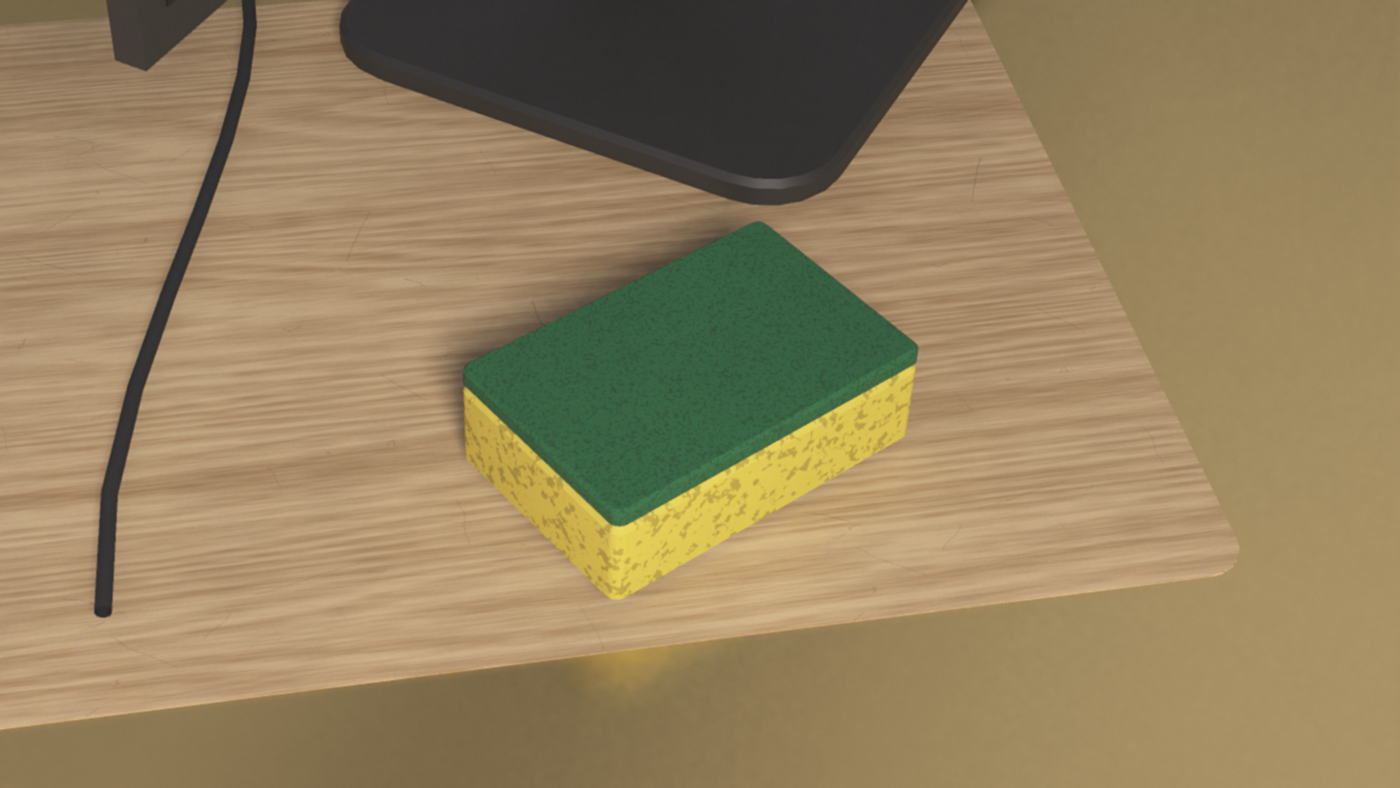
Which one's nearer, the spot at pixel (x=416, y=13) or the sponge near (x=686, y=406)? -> sponge near (x=686, y=406)
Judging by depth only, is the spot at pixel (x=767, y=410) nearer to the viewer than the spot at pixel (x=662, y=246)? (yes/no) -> yes
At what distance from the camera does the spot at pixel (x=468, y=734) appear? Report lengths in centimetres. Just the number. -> 56.1
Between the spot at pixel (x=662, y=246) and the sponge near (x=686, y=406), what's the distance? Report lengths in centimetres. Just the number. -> 10.6
